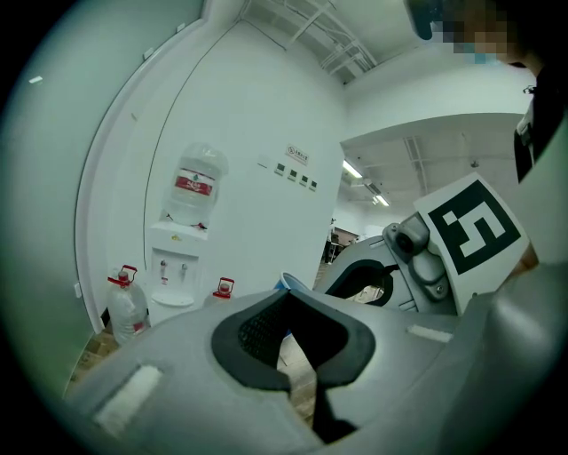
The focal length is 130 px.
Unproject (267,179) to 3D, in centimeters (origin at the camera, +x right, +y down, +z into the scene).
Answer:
(-13.8, -36.3, 102.5)

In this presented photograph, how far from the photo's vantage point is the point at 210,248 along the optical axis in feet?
2.839

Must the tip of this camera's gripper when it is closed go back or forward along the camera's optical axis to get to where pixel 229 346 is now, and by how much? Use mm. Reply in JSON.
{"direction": "back", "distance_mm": 70}

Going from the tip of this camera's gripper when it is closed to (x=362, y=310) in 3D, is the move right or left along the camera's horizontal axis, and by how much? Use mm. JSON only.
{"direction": "right", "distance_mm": 36}

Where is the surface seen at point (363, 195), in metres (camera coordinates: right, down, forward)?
(2.949, -1.155, 4.562)

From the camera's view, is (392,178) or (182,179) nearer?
(182,179)

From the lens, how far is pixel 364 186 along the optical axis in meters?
3.888

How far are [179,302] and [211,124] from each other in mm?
1145

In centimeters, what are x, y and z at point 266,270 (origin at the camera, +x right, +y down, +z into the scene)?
(-15.9, 38.9, 112.2)

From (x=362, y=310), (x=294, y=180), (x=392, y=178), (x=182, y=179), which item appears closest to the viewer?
(x=362, y=310)

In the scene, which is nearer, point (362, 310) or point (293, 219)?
point (362, 310)

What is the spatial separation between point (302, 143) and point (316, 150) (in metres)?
0.184

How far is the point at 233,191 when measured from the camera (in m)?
0.905

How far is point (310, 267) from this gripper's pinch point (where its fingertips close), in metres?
1.383

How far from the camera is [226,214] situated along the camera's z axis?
35.42 inches

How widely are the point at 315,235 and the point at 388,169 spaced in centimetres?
384.3

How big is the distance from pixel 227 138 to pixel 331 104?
4.588ft

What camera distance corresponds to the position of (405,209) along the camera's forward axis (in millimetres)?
4298

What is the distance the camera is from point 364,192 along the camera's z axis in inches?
171.84

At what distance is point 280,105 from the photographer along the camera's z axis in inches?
38.24

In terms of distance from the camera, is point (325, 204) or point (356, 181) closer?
point (325, 204)

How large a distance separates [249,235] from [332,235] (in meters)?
4.147

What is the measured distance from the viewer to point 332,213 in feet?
4.832

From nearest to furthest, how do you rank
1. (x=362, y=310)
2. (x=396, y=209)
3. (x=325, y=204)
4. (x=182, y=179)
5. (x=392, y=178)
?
(x=362, y=310)
(x=182, y=179)
(x=325, y=204)
(x=392, y=178)
(x=396, y=209)

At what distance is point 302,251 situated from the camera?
1308mm

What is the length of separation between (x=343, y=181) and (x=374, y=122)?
11.103 ft

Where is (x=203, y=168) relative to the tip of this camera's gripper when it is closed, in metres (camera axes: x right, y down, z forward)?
(-0.412, -0.339, 0.468)
